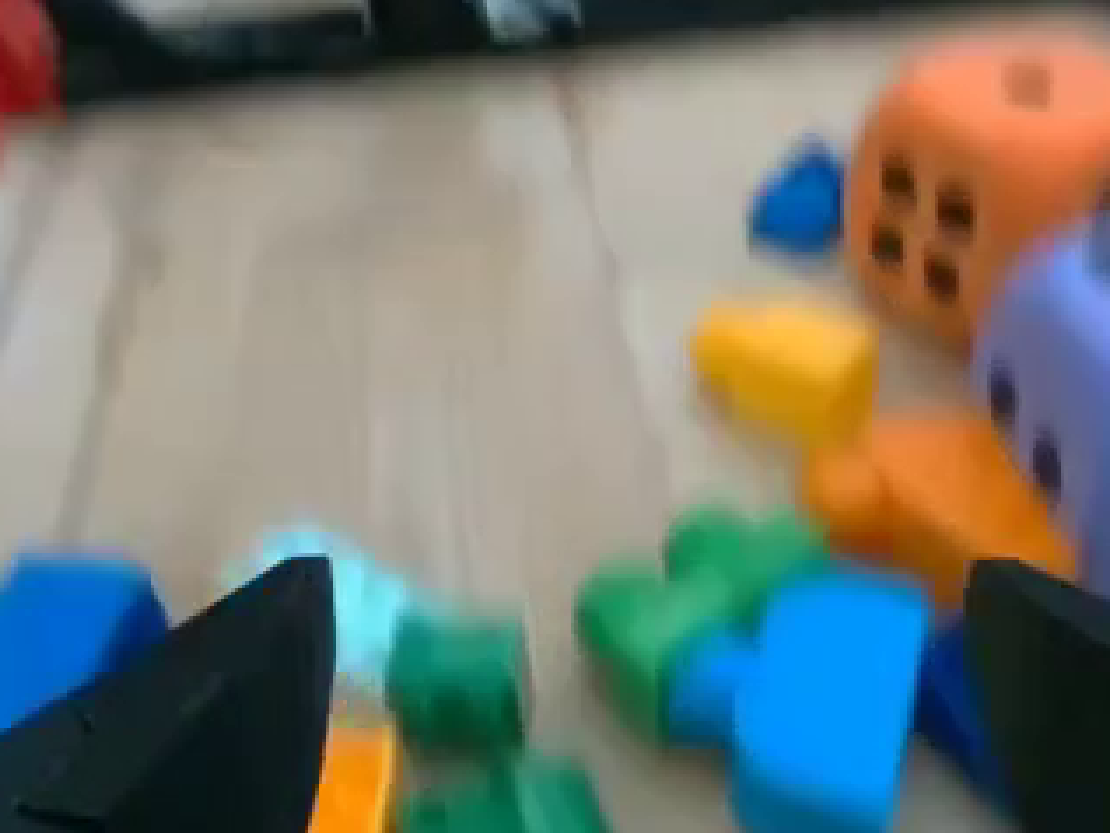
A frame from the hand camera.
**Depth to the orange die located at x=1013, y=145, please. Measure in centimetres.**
about 34.6 cm

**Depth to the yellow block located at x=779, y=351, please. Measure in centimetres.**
about 35.2 cm

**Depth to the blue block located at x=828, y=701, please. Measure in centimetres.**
about 25.5 cm

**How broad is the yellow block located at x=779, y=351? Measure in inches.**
about 2.3 in

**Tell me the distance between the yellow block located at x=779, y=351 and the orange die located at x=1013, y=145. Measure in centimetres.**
about 9.6 cm

